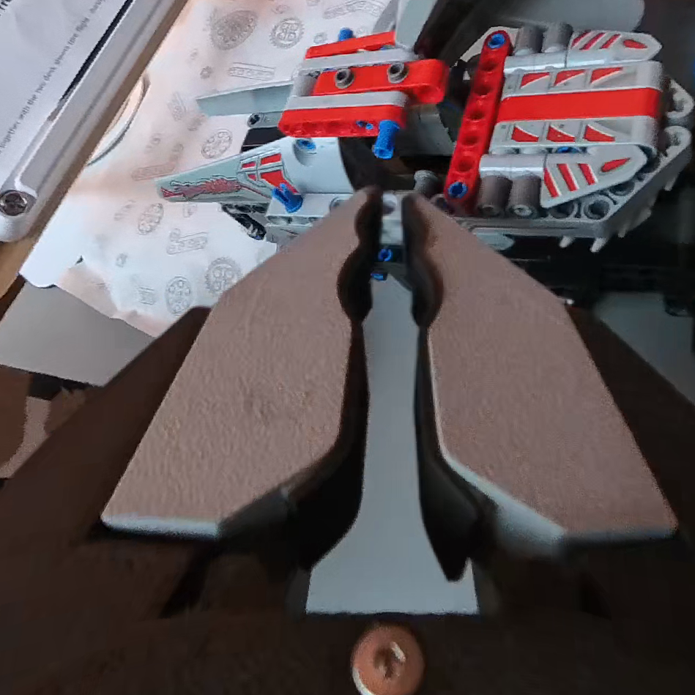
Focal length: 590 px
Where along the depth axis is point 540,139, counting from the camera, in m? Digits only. 0.129
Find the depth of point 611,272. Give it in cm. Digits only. 16.0
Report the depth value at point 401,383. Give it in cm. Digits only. 21.8
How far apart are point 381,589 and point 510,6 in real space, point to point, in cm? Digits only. 18.4
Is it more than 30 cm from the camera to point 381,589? no
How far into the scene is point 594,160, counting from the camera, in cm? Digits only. 12.3
